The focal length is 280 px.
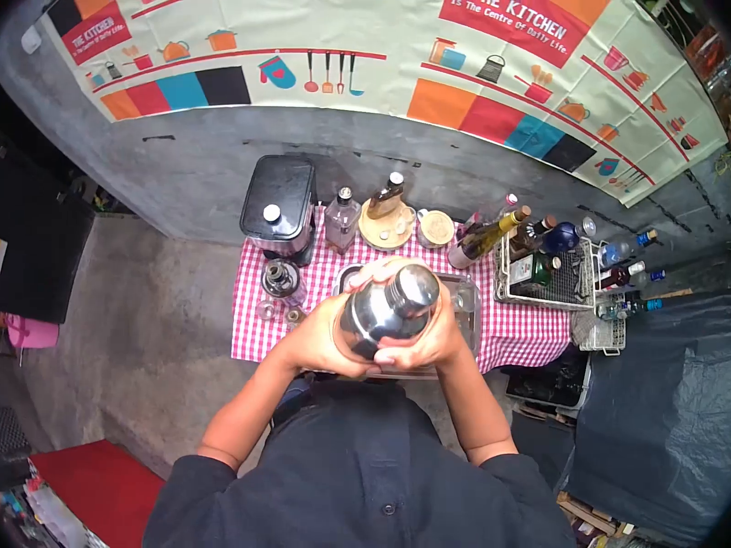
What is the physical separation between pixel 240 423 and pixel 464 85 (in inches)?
24.54

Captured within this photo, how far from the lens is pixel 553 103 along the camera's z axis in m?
0.353

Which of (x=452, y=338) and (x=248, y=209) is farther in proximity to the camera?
(x=248, y=209)

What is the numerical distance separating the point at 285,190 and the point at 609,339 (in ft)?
4.119

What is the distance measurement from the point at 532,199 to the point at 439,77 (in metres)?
0.463

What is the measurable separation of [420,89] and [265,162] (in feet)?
1.202

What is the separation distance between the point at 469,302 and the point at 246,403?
672mm

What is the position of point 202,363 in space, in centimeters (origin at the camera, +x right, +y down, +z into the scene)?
(-88.8, 48.9, 129.3)

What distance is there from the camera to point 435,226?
30.00 inches

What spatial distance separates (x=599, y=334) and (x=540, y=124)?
84.9cm

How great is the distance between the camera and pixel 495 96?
384 mm

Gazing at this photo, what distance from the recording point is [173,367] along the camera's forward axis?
49.83 inches

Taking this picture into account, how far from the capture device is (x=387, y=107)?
463 millimetres

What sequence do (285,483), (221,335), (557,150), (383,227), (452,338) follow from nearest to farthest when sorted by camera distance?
1. (285,483)
2. (452,338)
3. (557,150)
4. (383,227)
5. (221,335)

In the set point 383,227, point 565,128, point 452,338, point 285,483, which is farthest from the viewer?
point 383,227

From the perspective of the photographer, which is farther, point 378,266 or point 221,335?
point 221,335

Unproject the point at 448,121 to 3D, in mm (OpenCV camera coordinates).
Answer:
(166, -301, 482)

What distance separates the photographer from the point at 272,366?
0.316 m

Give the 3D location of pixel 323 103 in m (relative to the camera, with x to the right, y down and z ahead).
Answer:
(-0.079, -0.325, 0.462)

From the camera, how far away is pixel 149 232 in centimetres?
140.6

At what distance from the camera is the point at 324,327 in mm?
300

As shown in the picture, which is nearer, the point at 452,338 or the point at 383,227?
the point at 452,338

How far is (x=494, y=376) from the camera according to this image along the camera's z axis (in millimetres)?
1477
